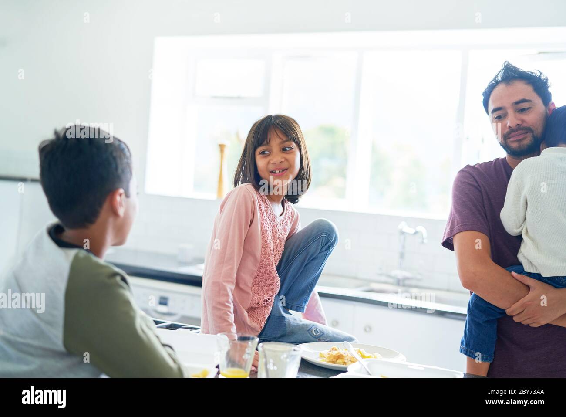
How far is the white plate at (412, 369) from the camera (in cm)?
111.3
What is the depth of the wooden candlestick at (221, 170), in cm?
348.8
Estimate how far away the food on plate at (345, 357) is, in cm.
122.5
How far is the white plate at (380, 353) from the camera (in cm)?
133.5
